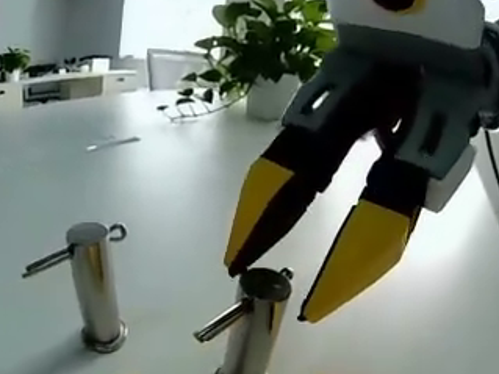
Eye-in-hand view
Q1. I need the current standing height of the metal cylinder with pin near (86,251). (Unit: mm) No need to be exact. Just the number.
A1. 65

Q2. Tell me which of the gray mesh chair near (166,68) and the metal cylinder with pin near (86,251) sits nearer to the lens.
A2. metal cylinder with pin

